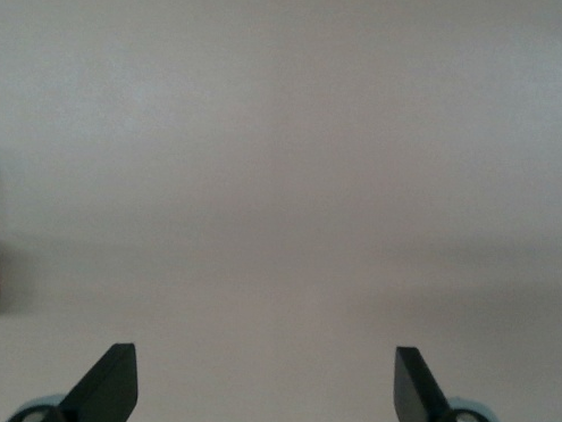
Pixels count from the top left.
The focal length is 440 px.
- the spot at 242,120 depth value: 0.541 m.
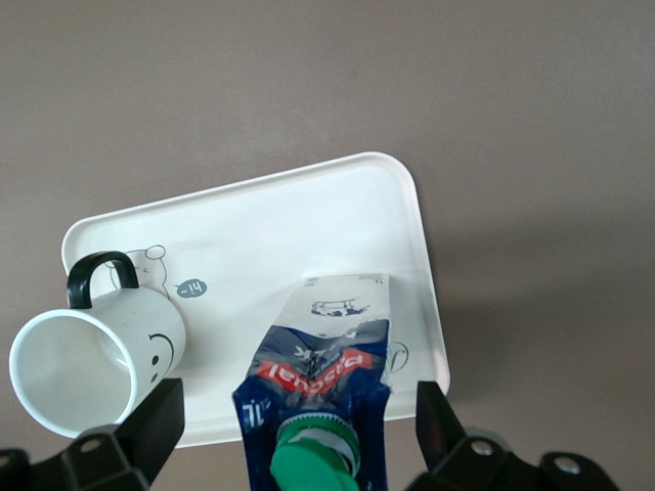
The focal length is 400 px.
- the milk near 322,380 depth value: 0.154 m.
